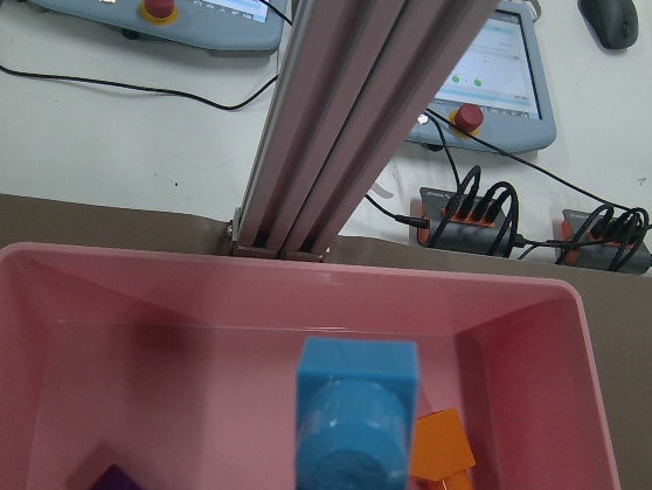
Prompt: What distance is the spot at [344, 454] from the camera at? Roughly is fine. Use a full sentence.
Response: In camera coordinates, the spot at [344, 454] has a depth of 12 cm.

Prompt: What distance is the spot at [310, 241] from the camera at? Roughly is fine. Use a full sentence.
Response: In camera coordinates, the spot at [310, 241] has a depth of 37 cm.

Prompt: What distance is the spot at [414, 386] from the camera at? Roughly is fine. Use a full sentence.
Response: In camera coordinates, the spot at [414, 386] has a depth of 14 cm.

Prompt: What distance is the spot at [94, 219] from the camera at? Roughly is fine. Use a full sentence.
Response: In camera coordinates, the spot at [94, 219] has a depth of 37 cm.

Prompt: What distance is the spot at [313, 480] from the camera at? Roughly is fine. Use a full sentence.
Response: In camera coordinates, the spot at [313, 480] has a depth of 12 cm.

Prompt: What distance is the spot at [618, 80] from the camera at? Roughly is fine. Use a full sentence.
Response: In camera coordinates, the spot at [618, 80] has a depth of 77 cm.

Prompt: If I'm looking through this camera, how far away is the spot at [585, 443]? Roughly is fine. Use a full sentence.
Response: The spot at [585, 443] lies at roughly 31 cm from the camera.

